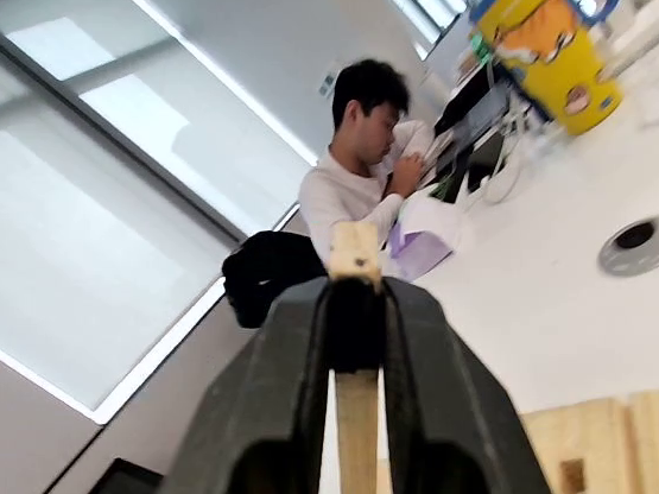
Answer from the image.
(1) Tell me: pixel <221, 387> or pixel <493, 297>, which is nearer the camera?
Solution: pixel <221, 387>
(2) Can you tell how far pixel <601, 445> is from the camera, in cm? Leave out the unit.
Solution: 16.3
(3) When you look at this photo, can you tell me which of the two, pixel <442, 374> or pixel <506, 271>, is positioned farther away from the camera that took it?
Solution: pixel <506, 271>
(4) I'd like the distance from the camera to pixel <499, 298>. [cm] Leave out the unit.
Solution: 36.6
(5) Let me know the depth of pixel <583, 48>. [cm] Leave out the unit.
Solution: 43.1
